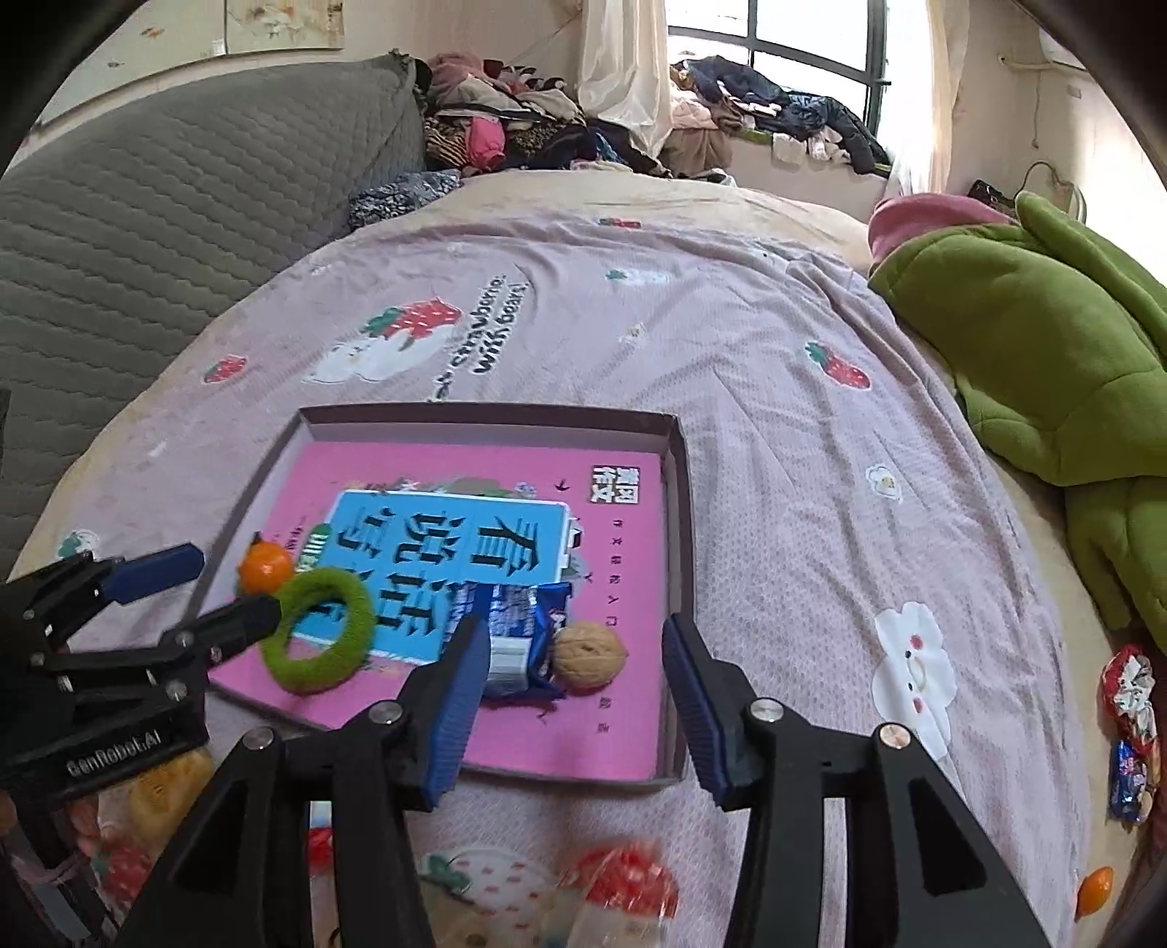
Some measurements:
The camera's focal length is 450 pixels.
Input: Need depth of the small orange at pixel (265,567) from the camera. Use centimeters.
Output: It's about 22.0 centimeters away.
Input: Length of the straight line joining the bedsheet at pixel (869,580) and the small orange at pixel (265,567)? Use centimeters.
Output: Close to 37.3 centimeters.
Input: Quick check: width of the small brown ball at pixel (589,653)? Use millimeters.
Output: 34 millimeters or so.
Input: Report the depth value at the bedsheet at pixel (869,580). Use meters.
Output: That's 0.238 meters.
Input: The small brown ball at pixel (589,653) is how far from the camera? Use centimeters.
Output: Close to 19.5 centimeters.
